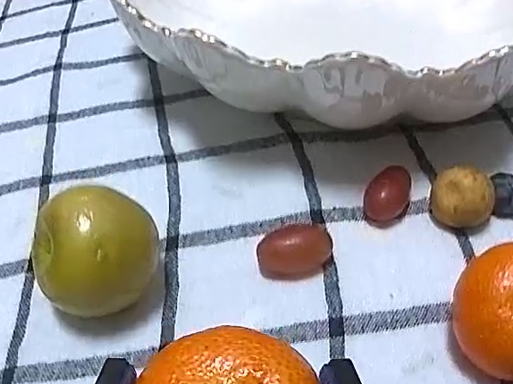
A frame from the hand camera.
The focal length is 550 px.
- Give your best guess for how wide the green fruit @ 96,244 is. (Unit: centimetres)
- 4.6 centimetres
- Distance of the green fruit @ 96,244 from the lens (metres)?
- 0.179 metres
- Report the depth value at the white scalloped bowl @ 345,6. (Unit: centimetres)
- 34.4 centimetres
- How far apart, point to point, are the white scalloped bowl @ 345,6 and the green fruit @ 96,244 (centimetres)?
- 25.9 centimetres
